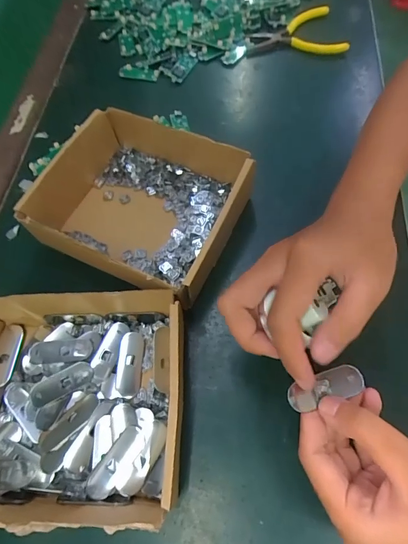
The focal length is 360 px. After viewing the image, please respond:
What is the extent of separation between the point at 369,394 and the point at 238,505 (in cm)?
11.6

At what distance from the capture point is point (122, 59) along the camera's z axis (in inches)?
18.45

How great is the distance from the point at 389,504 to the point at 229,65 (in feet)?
1.515

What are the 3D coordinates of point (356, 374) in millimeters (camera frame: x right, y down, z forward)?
(96, 64, 227)

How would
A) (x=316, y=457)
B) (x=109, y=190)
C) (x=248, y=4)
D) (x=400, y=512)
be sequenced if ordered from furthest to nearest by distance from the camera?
(x=248, y=4)
(x=109, y=190)
(x=316, y=457)
(x=400, y=512)

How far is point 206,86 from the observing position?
0.433 meters

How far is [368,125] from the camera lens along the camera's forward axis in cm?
32.3

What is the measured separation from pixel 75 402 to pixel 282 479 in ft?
0.522

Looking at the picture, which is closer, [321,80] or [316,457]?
[316,457]

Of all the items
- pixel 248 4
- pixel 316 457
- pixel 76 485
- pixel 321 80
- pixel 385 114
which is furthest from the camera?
pixel 248 4

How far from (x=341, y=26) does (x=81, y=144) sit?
390 millimetres

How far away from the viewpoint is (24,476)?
0.248 meters

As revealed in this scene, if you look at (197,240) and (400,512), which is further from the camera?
(197,240)

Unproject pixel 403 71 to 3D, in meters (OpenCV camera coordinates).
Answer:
(0.182, -0.184, 0.331)

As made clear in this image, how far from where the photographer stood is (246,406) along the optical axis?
27.3 cm

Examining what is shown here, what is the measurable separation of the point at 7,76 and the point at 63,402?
3.679ft

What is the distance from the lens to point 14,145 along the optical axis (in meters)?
0.421

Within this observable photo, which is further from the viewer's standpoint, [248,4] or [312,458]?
[248,4]

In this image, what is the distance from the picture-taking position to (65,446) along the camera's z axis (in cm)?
25.4

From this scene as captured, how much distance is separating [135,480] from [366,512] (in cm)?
14.4

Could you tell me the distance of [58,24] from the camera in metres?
0.493

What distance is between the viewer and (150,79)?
0.446m

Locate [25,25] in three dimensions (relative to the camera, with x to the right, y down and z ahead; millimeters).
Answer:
(-462, -638, 935)
